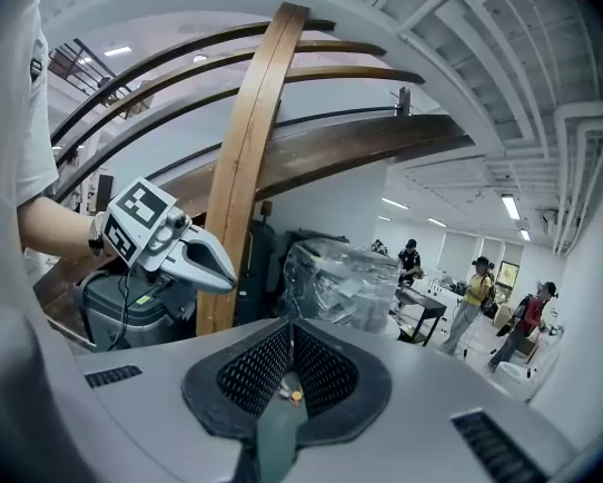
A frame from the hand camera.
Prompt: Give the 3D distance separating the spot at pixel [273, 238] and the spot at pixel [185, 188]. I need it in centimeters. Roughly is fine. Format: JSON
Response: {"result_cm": 79}

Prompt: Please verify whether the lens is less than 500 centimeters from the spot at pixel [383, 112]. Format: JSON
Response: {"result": true}

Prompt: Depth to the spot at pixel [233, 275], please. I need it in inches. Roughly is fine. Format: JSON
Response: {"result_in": 9}

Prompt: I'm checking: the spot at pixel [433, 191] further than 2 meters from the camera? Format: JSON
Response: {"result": true}

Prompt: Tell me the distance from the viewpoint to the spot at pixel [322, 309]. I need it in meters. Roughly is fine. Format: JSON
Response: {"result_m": 0.89}

